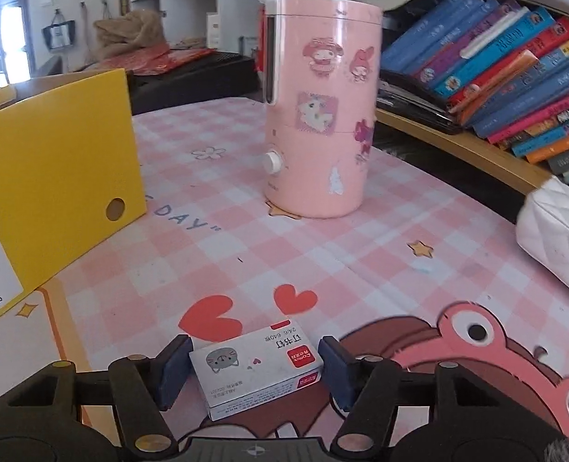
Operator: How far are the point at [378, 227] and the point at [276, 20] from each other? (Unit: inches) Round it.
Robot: 7 inches
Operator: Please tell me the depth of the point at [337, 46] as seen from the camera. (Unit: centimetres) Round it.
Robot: 19 centimetres
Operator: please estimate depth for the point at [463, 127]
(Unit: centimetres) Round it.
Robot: 38 centimetres
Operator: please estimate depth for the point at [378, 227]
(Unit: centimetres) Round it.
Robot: 26 centimetres
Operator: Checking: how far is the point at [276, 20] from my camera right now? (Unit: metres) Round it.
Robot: 0.19 metres
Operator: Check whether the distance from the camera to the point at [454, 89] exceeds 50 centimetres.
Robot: no
